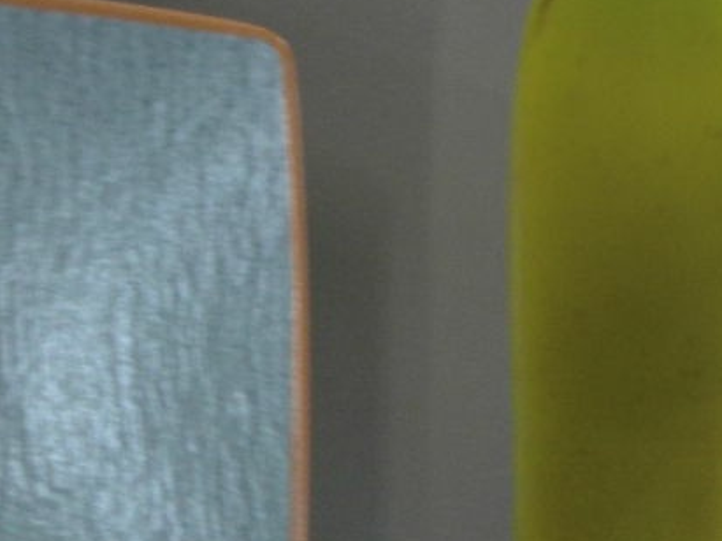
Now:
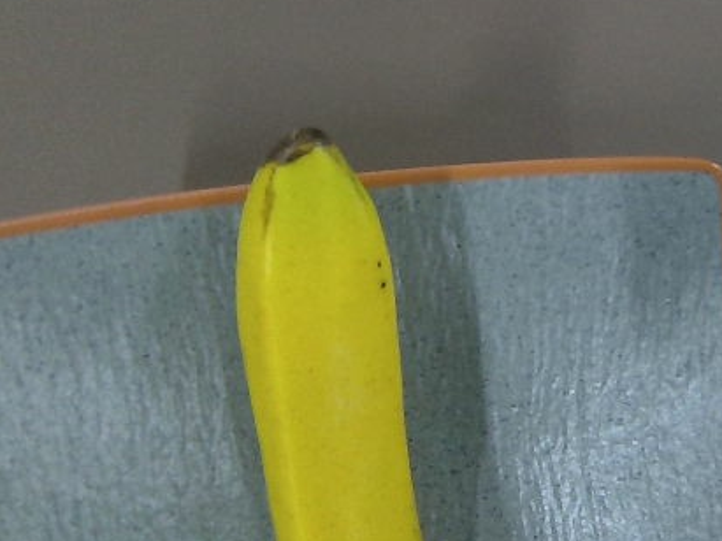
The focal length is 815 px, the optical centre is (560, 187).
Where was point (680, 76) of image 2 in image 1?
out of view
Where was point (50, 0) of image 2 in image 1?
out of view
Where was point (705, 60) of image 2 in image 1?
out of view
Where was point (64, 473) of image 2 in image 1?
out of view
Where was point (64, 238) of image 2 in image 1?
out of view
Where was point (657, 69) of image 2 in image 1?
out of view
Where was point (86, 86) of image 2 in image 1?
out of view
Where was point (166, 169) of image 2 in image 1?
out of view
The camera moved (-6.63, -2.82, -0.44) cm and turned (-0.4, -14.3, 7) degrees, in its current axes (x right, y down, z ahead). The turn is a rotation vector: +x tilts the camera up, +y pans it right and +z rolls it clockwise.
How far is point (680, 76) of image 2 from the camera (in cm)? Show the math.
Match in image 1: out of view, so can't triangulate
Depth ~ 29.2 cm
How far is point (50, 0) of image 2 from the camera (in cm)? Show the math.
Match in image 1: out of view, so can't triangulate
Depth ~ 25.1 cm
